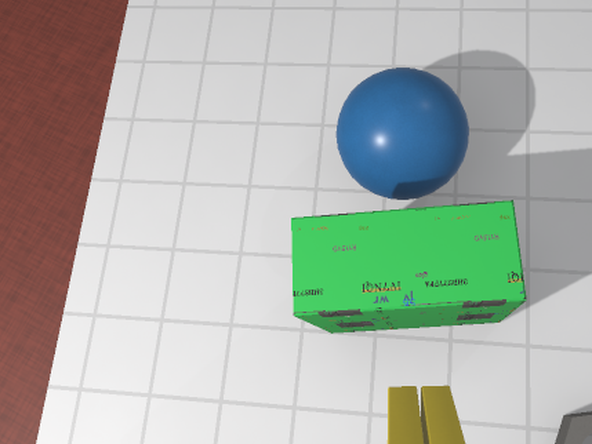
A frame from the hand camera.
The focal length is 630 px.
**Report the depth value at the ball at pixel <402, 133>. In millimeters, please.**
Around 282 millimeters.

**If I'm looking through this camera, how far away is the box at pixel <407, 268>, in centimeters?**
Around 23.5 centimeters.

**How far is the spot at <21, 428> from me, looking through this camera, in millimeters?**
Around 355 millimeters.

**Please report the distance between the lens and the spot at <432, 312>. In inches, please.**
Around 9.9 inches.

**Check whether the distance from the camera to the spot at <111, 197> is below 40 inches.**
Yes.

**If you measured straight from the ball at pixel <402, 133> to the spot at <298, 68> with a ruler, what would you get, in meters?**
Around 0.114 meters.

